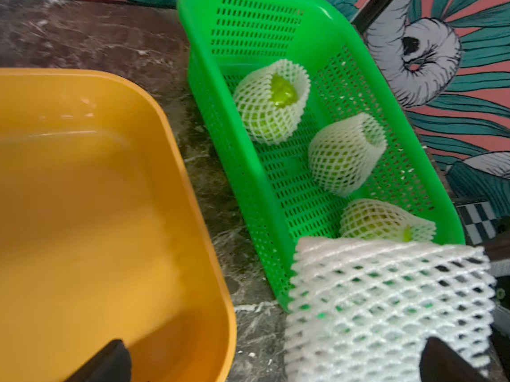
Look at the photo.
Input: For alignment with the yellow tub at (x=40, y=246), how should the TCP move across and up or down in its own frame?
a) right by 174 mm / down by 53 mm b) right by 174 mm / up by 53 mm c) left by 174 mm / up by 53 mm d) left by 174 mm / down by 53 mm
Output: d
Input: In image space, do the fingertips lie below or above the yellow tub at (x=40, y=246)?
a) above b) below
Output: b
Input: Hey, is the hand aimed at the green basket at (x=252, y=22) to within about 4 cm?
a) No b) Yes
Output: a
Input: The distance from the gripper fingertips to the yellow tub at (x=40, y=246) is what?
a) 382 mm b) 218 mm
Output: b
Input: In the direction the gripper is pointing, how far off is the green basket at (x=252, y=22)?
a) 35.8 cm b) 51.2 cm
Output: a
